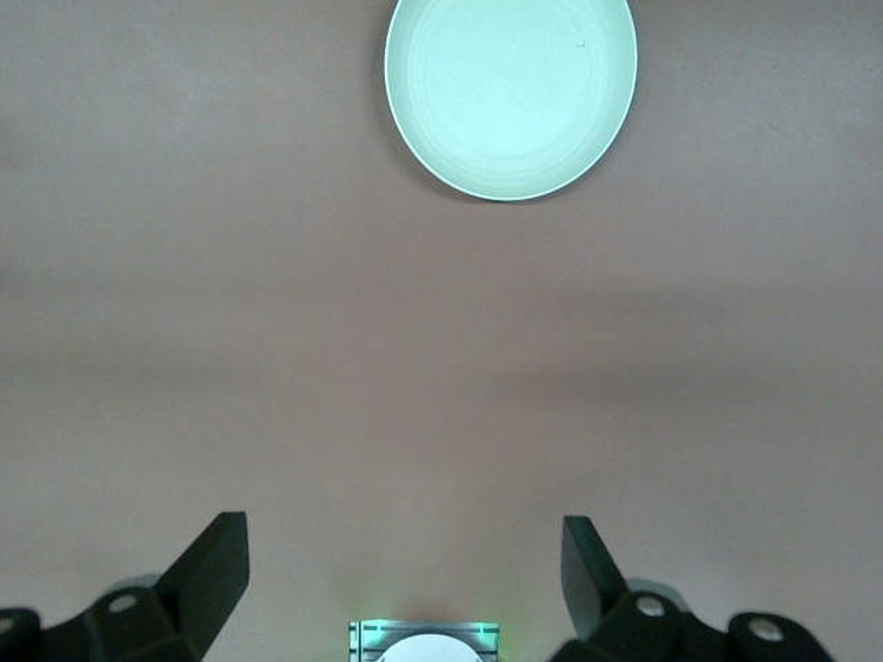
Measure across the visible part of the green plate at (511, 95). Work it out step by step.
Physical size ≈ 22.5 cm
Opposite edges: (388, 101), (631, 101)
Size in the image = 631 - 388 = 243 px
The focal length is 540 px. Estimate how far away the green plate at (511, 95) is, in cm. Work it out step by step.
Distance from the camera = focal length × physical size / size in the image = 540 × 22.5 / 243 = 50.0 cm
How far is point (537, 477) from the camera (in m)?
0.634
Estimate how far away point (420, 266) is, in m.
0.554
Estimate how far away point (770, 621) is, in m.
0.097
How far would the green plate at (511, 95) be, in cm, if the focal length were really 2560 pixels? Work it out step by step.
Distance from the camera = focal length × physical size / size in the image = 2560 × 22.5 / 243 = 237.0 cm
